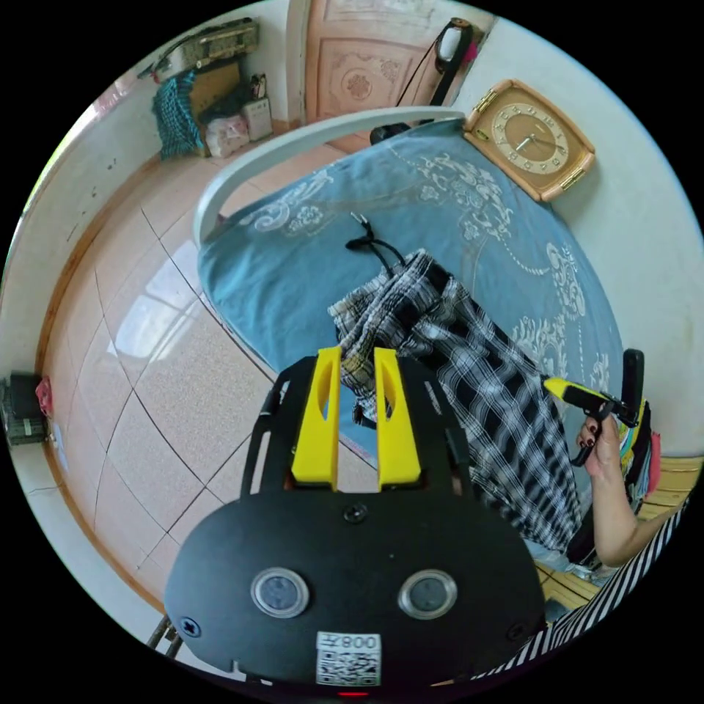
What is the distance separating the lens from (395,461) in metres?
0.066

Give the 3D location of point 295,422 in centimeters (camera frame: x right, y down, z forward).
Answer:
(-2.5, 2.5, 7.8)

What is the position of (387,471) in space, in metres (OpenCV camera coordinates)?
(0.010, 0.038, 0.063)

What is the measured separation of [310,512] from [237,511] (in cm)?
2.2

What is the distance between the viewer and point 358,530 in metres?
0.043

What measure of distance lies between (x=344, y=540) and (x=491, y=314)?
10.82 inches

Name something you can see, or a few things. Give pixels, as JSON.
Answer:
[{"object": "checkered pants", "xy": [468, 367]}, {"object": "bed", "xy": [293, 250]}, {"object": "clock", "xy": [539, 140]}]

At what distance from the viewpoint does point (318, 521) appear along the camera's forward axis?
0.147 ft

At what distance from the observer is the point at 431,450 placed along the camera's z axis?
6.9 cm

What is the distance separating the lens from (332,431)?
0.250ft

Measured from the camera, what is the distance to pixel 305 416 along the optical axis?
0.081 metres

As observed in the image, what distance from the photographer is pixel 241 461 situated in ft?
1.722

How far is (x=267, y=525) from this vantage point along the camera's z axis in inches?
1.65
